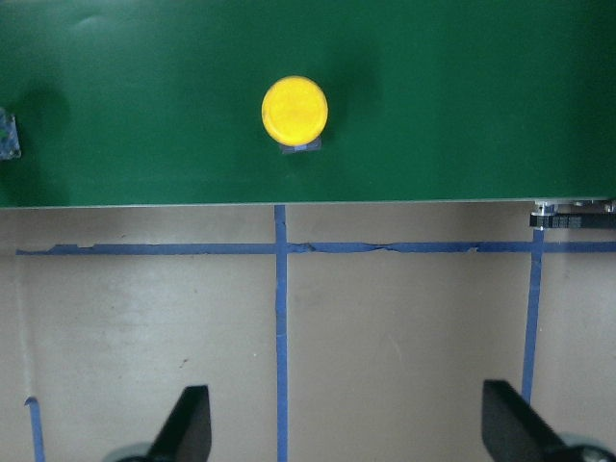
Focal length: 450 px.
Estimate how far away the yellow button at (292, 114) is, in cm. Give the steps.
Physical size: about 4.5 cm
Edges: (261, 114), (328, 114)
Size in the image = 328 - 261 = 67 px
Distance from the camera = focal length * physical size / size in the image = 450 * 4.5 / 67 = 30.2 cm
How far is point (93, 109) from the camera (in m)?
0.334
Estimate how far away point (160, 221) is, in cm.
41.6
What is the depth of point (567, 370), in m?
0.433
